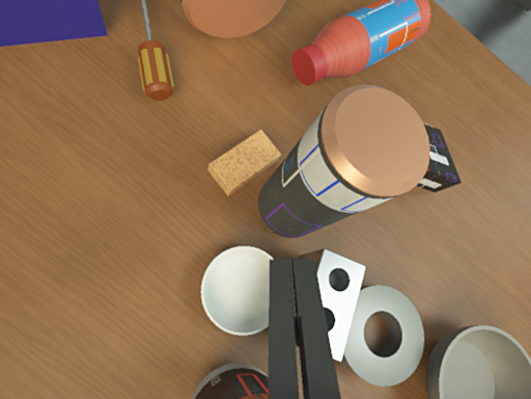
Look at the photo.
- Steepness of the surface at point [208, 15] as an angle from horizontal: 90 deg
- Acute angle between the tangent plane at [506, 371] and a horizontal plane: 59 deg
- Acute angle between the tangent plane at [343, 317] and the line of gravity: 90 deg
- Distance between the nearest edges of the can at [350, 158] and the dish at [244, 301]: 1.9 centimeters
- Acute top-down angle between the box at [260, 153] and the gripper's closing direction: 41 deg
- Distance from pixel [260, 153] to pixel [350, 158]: 12.8 centimeters
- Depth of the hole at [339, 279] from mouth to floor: 1.5 centimeters
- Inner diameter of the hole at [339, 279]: 1.6 centimeters
